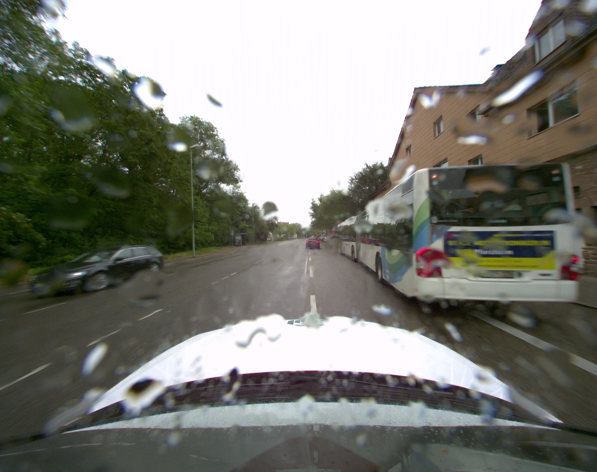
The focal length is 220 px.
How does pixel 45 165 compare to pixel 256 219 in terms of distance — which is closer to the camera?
pixel 45 165

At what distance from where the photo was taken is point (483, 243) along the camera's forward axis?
381 centimetres

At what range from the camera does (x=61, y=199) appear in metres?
12.3

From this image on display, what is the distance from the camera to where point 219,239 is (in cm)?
4062

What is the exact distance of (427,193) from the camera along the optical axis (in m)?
3.96

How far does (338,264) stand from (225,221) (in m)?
26.5

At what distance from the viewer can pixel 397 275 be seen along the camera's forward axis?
5.03 m

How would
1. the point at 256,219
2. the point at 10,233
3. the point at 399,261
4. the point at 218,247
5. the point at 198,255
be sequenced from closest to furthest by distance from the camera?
the point at 399,261 → the point at 10,233 → the point at 198,255 → the point at 218,247 → the point at 256,219

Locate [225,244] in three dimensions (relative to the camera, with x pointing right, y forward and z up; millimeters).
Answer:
(-16800, 48774, -2028)

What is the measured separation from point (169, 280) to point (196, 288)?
2.51 m

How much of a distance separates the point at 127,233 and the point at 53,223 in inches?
222

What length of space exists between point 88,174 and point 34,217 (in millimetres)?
3450

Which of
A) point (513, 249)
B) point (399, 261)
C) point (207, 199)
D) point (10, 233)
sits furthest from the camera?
point (207, 199)

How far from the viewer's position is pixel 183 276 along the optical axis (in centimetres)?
895

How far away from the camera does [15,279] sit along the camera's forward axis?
352 inches

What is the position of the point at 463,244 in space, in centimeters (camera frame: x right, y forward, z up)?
(278, 385, -16)

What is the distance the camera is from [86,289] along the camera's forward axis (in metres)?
7.38

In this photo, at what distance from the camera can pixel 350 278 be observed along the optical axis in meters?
7.89

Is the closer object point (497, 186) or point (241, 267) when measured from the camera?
point (497, 186)

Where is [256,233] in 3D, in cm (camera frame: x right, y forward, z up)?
(-1324, 6396, 34)

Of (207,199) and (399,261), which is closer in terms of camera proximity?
(399,261)

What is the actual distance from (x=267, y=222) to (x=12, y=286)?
2643 inches

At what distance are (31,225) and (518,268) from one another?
1936 centimetres
